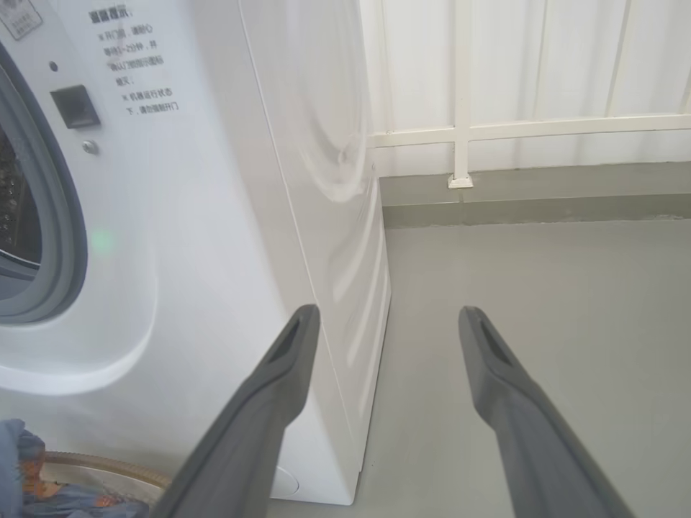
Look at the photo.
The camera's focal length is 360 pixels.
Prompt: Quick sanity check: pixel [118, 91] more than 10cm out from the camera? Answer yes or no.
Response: Yes

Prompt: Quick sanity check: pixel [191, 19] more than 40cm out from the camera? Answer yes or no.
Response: No

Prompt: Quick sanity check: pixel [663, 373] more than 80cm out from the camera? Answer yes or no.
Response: No

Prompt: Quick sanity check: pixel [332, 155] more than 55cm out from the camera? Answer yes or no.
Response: No

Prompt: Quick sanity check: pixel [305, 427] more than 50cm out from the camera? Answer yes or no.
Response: No

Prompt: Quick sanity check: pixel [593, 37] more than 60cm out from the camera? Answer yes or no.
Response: Yes

